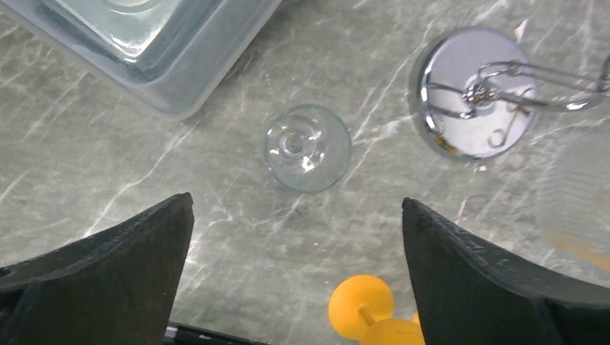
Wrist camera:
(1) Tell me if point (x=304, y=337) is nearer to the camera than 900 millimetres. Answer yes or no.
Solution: yes
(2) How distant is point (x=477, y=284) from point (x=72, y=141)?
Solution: 395 millimetres
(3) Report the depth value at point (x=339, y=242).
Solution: 433 millimetres
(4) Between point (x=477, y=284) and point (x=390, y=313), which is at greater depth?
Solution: point (x=390, y=313)
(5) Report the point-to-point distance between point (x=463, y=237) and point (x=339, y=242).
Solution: 336 millimetres
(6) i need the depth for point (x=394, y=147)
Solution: 432 millimetres
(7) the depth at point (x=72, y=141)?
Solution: 379 millimetres
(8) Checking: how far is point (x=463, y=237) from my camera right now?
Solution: 102 millimetres
